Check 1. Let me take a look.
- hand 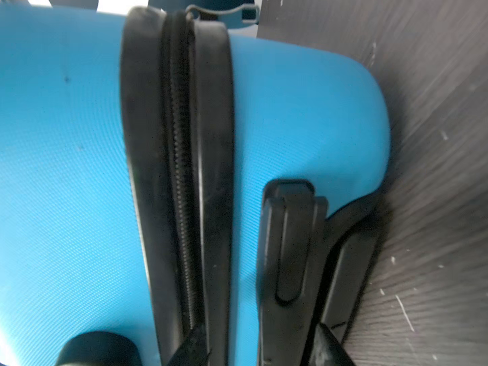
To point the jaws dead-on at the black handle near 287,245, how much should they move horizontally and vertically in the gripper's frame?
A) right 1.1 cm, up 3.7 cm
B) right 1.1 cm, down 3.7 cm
A)
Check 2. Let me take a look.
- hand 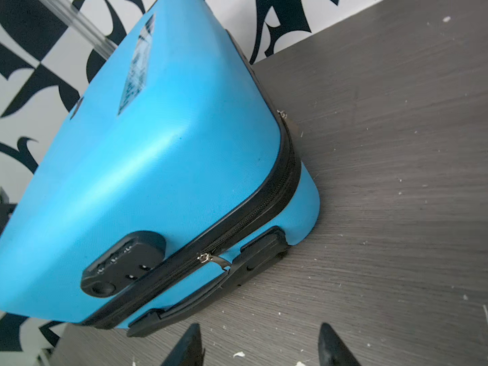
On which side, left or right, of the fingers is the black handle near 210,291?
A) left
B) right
A)
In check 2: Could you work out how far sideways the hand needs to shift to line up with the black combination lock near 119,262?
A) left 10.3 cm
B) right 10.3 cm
A)
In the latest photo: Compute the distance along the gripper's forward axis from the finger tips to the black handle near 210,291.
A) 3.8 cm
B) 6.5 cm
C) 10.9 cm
C)
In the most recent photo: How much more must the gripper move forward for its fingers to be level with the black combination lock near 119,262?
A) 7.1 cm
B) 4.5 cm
A)
